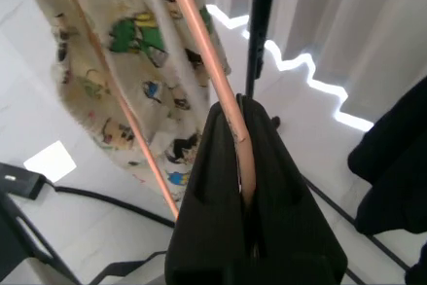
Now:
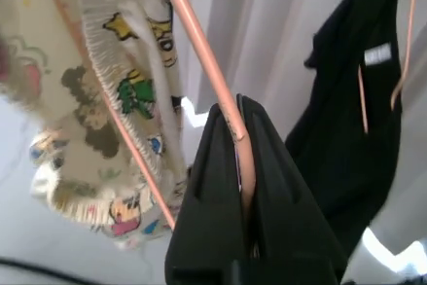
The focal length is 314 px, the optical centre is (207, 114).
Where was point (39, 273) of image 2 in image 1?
[128, 211]
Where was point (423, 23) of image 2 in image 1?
out of view
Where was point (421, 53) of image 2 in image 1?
out of view
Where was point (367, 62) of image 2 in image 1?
out of view
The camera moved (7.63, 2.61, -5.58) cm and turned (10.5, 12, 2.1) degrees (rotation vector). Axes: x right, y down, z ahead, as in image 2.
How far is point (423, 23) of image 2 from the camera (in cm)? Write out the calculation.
In image 1: out of view, so can't triangulate
Depth: about 77.2 cm
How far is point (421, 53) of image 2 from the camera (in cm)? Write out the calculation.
In image 1: out of view, so can't triangulate
Depth: about 81.0 cm
